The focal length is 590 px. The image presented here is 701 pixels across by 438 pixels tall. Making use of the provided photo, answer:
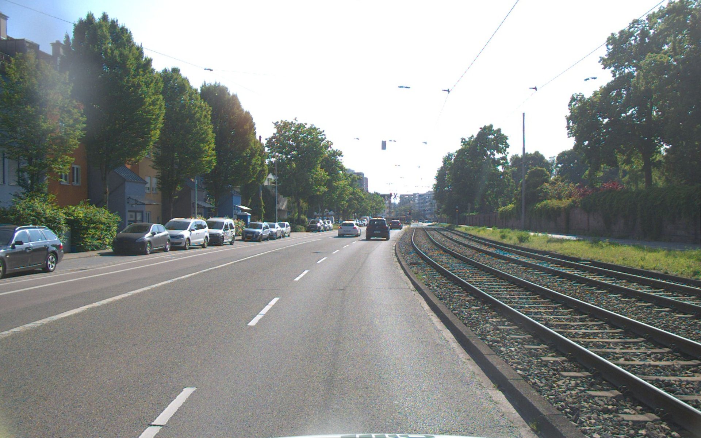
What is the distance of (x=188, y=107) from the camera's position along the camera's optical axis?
1752 inches

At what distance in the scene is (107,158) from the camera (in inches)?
1328

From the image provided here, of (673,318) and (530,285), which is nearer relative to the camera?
(673,318)

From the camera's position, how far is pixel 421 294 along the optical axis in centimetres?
1225

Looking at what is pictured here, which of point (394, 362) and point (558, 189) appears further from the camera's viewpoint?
point (558, 189)

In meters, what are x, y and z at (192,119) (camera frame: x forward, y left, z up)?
(44.26, 12.29, 6.84)

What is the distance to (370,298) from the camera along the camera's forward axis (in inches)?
446

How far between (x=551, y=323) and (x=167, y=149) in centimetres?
4113

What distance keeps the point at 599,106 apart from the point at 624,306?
117 ft

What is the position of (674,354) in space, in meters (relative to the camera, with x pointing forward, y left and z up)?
(6.96, -3.75, -1.56)

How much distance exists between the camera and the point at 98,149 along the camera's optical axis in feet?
109

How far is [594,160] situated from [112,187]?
33.5 metres

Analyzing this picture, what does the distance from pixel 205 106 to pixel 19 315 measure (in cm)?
3746

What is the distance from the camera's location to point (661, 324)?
8.76m

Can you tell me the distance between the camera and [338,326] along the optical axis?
844cm

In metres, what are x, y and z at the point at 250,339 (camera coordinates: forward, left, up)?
(7.47, 1.34, -1.50)

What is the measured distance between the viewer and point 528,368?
19.6ft

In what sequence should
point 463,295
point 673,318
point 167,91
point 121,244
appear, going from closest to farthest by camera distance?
point 673,318
point 463,295
point 121,244
point 167,91

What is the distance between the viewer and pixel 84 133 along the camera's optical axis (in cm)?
3206

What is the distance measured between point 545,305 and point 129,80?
94.9ft

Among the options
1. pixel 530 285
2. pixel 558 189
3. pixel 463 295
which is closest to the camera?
pixel 463 295

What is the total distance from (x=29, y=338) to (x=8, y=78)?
27.2m

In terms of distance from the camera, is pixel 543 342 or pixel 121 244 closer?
pixel 543 342
